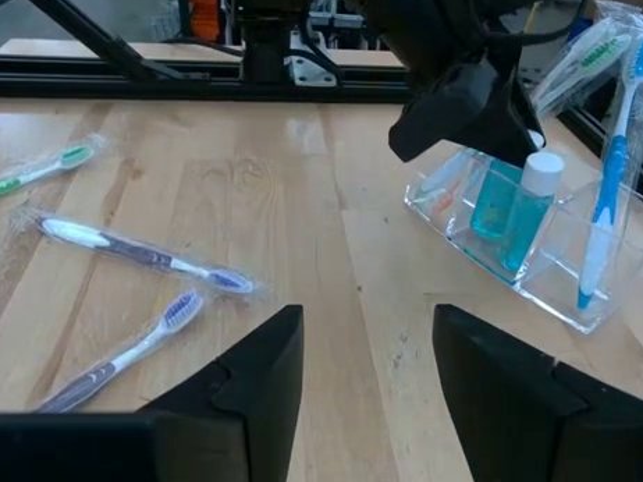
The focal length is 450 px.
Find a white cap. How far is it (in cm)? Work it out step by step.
Pixel: (543, 167)
Opposite edges: (538, 196), (545, 152)
Size in the image = √((545 − 538)² + (196 − 152)²) = 45 px
Physical size ≈ 2.9 cm
Distance from the camera = focal length × physical size / size in the image = 450 × 2.9 / 45 = 29.0 cm
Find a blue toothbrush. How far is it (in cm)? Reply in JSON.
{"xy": [636, 70], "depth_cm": 28.0}
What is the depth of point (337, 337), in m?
0.290
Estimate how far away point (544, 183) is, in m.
0.284
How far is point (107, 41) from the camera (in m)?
0.474
